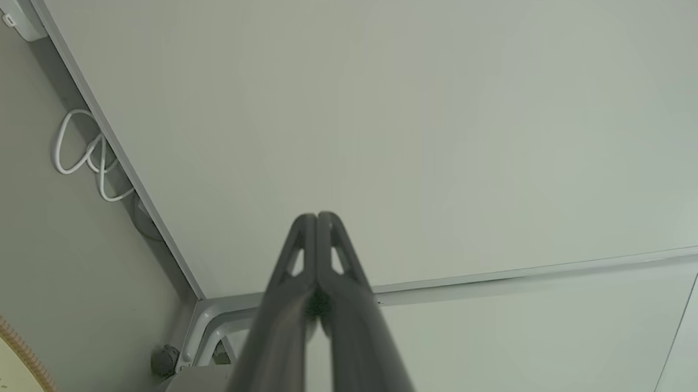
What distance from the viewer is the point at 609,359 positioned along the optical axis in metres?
1.049

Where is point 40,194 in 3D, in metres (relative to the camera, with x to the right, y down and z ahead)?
(-0.513, -0.003, 0.597)

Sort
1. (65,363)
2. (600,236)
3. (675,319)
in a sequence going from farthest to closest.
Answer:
(675,319), (600,236), (65,363)

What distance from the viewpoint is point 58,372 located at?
0.577 m

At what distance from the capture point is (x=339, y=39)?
610 mm

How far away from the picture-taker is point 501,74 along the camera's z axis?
0.647 meters

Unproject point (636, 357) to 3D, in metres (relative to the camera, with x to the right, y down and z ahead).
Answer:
(0.778, 0.439, 1.046)

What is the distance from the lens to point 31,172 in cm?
58.6

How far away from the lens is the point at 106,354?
0.690 meters

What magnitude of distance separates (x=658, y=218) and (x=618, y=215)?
0.301 ft

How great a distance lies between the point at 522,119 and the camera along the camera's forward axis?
2.273ft

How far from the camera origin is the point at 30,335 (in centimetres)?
54.1

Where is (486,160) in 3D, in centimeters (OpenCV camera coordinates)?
(25.9, -6.7, 73.9)

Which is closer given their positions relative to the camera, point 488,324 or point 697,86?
point 697,86

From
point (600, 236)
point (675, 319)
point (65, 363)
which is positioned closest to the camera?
point (65, 363)

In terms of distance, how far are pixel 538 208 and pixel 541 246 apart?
0.358ft

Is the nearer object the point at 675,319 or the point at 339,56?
the point at 339,56

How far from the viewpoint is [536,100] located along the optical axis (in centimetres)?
67.5

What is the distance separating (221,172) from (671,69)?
812 millimetres

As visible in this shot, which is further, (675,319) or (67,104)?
(675,319)

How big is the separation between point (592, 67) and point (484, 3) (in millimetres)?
219

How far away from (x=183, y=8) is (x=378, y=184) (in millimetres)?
455

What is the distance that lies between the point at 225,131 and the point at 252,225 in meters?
0.223
